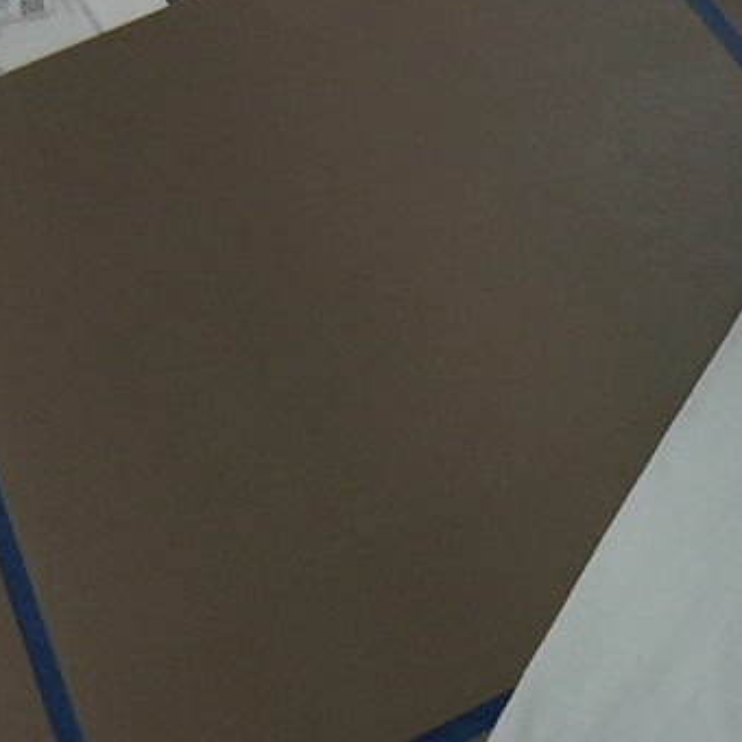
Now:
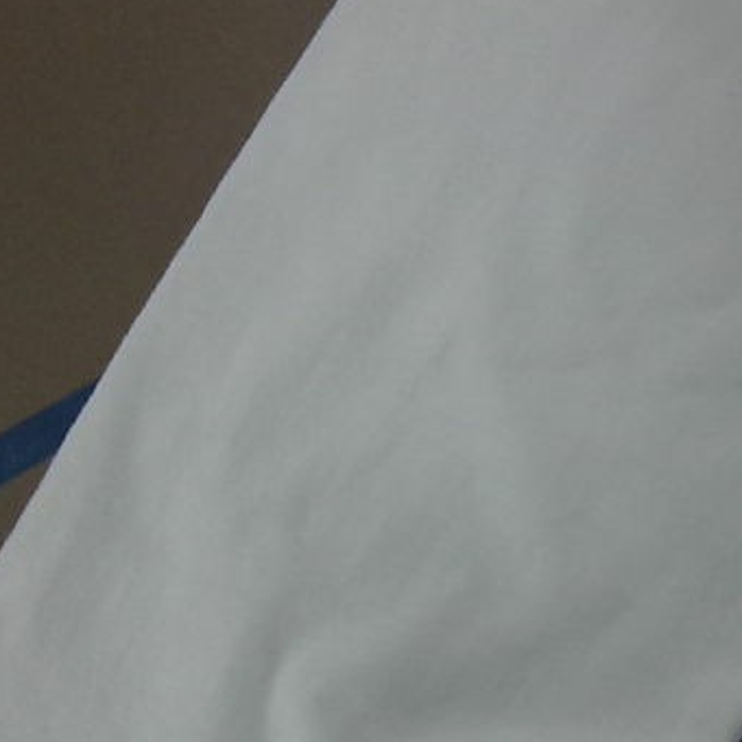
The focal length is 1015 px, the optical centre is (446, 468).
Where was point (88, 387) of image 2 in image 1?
[506, 695]
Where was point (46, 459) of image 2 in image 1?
[485, 733]
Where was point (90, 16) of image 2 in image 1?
[502, 472]
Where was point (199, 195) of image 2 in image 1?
[564, 590]
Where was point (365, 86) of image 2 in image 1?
[655, 536]
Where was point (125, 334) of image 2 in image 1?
[525, 667]
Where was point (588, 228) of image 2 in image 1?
out of view
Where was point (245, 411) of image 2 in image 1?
[590, 719]
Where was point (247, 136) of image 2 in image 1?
[590, 558]
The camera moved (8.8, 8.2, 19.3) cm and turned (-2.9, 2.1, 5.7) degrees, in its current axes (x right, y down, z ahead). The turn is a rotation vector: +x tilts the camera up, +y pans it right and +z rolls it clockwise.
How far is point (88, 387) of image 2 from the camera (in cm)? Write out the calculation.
Same point in image 1: (506, 695)
Lens distortion: small
With the camera's turn undone = (506, 695) rotated by (2.9, -2.1, -5.7) degrees = (488, 636)
Disparity in x = 488 - 88 = 400 px
Pixels from centre = 488 - 446 = 42 px
Depth = (focal length × move right - pixels from centre × move ahead) / disparity = (1015 × 8.8 - 42 × 19.3) / 400 = (8932 - 810.6) / 400 = 8121.4 / 400 = 20.3 cm
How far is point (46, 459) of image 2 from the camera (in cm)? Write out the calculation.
Same point in image 1: (485, 733)
Lens distortion: small
With the camera's turn undone = (485, 733) rotated by (2.9, -2.1, -5.7) degrees = (471, 675)
Disparity in x = 471 - 46 = 425 px
Pixels from centre = 471 - 446 = 25 px
Depth = (focal length × move right - pixels from centre × move ahead) / disparity = (1015 × 8.8 - 25 × 19.3) / 425 = (8932 - 482.5) / 425 = 8449.5 / 425 = 19.9 cm
